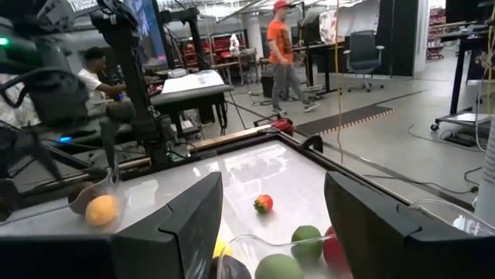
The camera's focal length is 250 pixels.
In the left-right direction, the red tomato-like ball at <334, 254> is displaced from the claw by 10 centimetres right.
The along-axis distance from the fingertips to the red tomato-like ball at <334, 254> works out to 16 centimetres.
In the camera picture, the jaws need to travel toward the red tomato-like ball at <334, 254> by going down.
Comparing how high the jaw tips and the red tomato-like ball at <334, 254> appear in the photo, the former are higher.
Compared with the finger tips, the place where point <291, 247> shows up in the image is lower.
